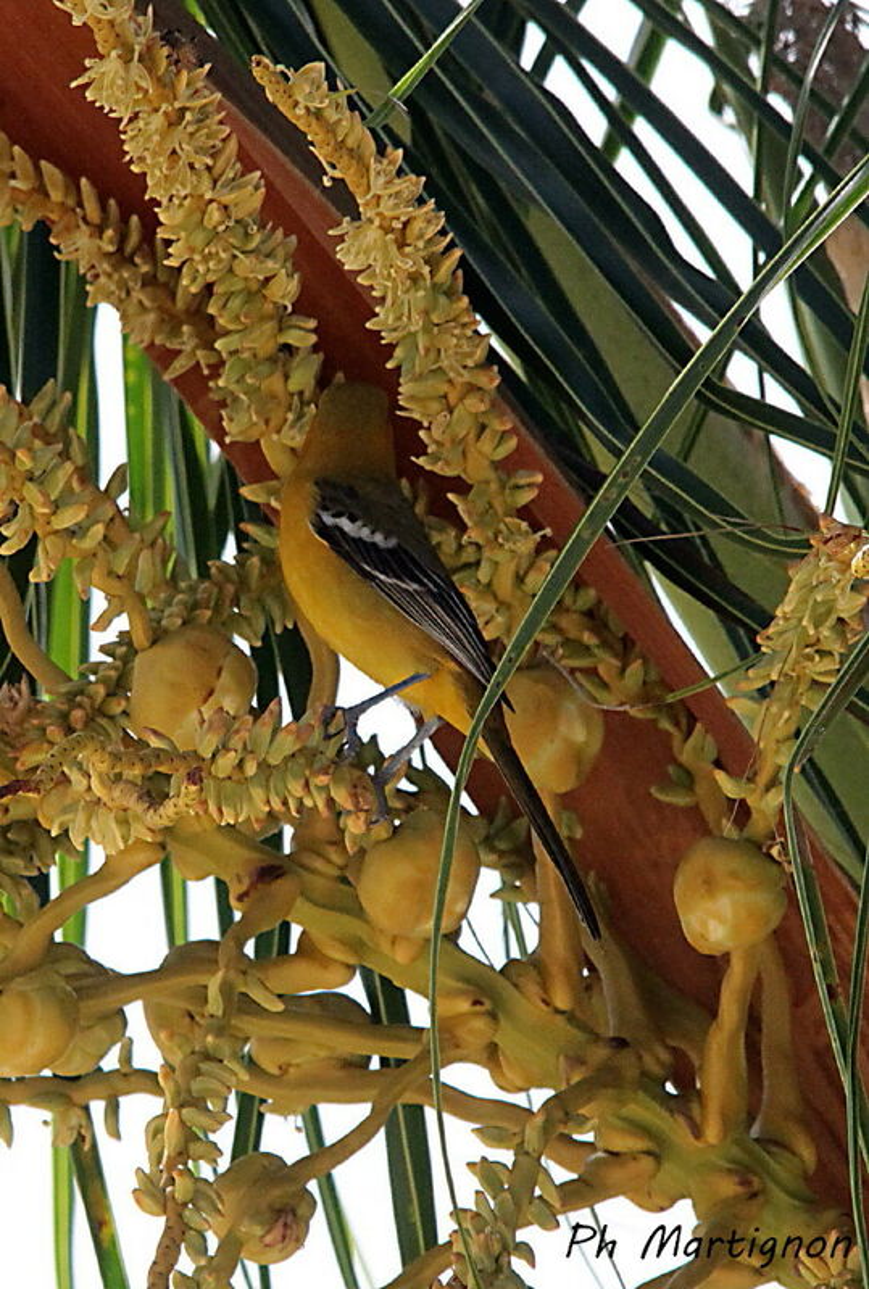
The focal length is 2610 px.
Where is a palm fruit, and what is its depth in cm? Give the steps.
Position in the image: (553, 729)
Endpoints: (532, 667), (573, 788)
Size in the image = √((573 − 532)² + (788 − 667)²) = 128 px
Real size ≈ 3.3 cm
Distance = focal length × real size ÷ size in the image = 2610 × 3.3 ÷ 128 = 67.3 cm
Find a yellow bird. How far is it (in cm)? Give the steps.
Position in the image: (392, 590)
Endpoints: (310, 431), (595, 938)
Size in the image = √((595 − 310)² + (938 − 431)²) = 582 px
Real size ≈ 17.8 cm
Distance = focal length × real size ÷ size in the image = 2610 × 17.8 ÷ 582 = 79.8 cm
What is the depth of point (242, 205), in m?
0.63
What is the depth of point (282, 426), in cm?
69.1
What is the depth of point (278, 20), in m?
0.69
